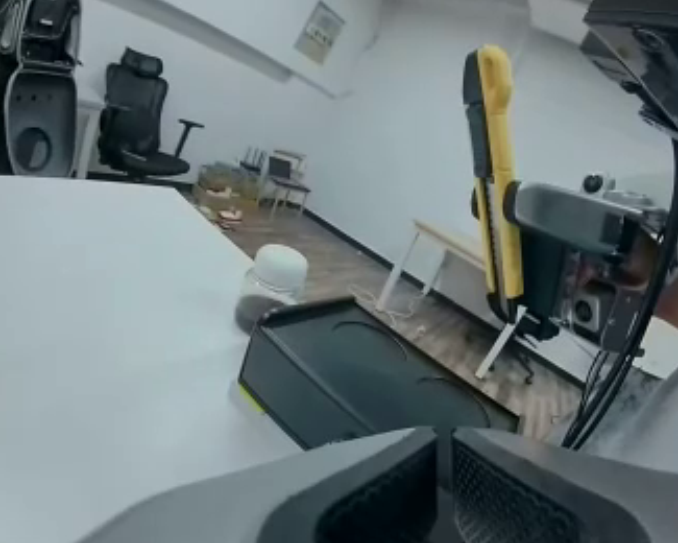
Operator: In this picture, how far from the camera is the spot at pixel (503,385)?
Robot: That's 176.1 cm.
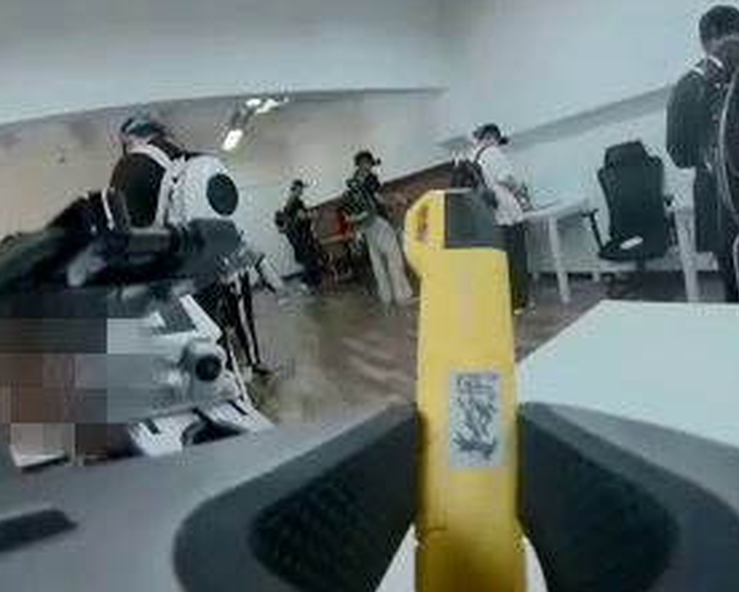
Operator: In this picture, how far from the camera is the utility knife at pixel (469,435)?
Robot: That's 10.8 cm.
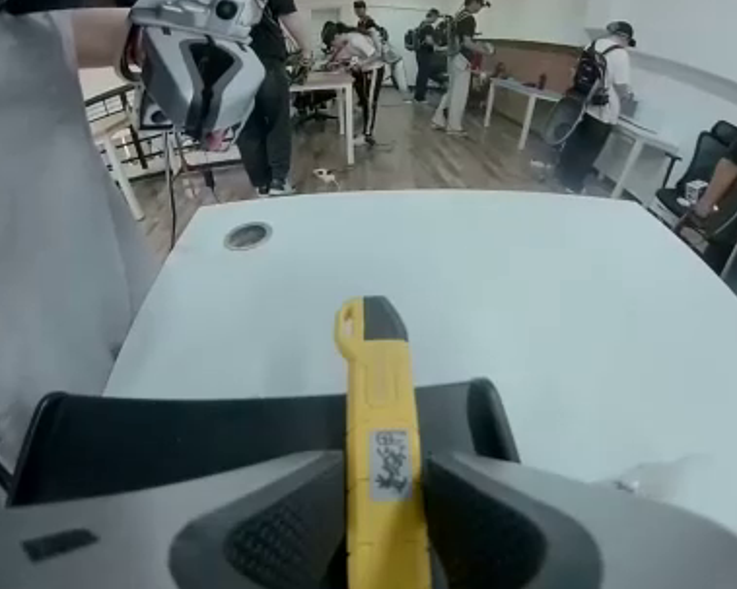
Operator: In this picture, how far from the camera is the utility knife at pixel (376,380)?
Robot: That's 10.9 cm.
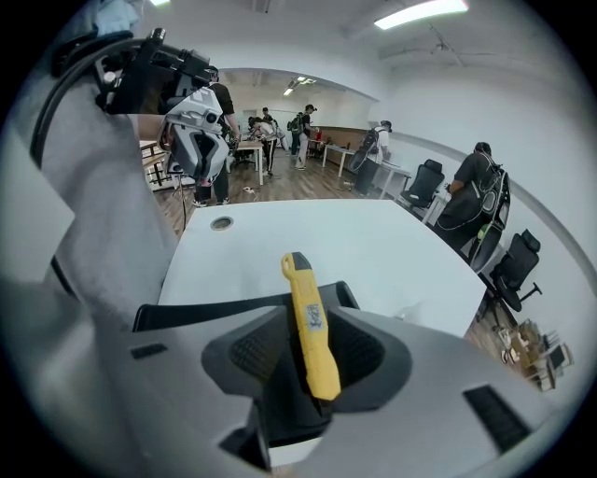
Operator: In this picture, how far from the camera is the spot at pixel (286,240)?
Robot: That's 34.1 cm.
